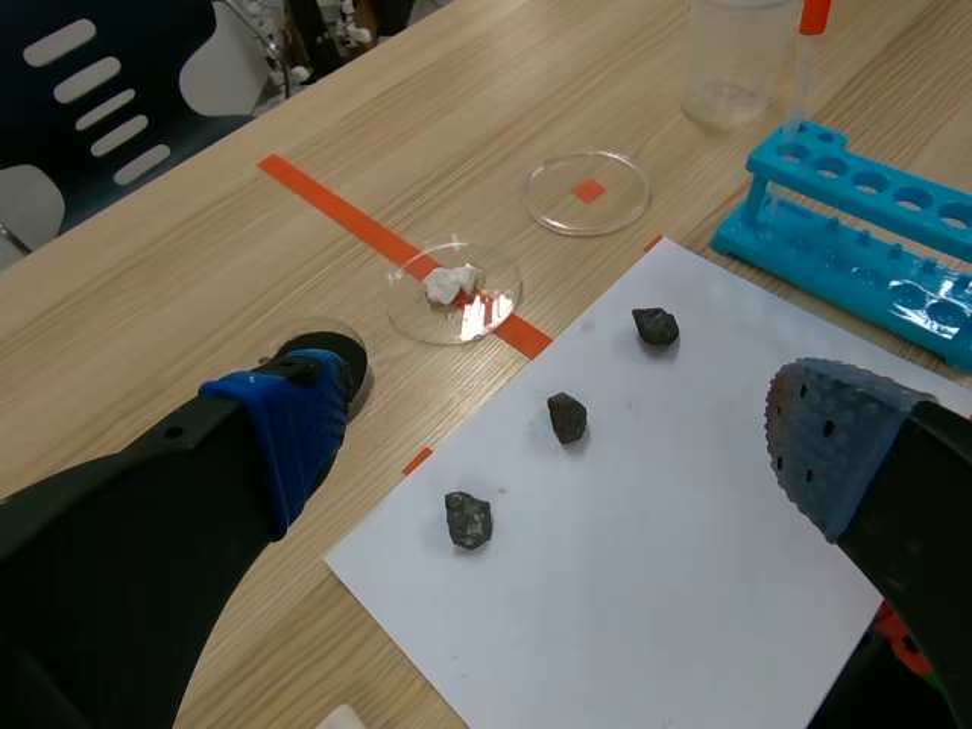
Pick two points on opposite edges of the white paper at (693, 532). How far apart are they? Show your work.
Physical size: about 21.0 cm
Opposite edges: (528, 367), (836, 675)
Apparent size = sqrt((836 - 528)^2 + (675 - 367)^2) = 436 px
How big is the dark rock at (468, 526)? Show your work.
Physical size: about 2.7 cm
Opposite edges: (468, 494), (468, 549)
Apparent size = 549 - 494 = 55 px
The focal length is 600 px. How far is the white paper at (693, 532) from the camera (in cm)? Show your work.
Distance from the camera = focal length * physical size / apparent size = 600 * 21.0 / 436 = 28.9 cm
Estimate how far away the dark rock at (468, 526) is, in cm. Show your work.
Distance from the camera = focal length * physical size / apparent size = 600 * 2.7 / 55 = 29.5 cm
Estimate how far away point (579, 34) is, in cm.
57.1
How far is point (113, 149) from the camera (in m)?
0.994
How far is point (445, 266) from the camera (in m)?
0.415
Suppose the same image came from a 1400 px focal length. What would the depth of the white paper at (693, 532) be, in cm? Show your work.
Distance from the camera = focal length * physical size / apparent size = 1400 * 21.0 / 436 = 67.4 cm
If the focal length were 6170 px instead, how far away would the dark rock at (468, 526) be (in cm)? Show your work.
Distance from the camera = focal length * physical size / apparent size = 6170 * 2.7 / 55 = 302.9 cm
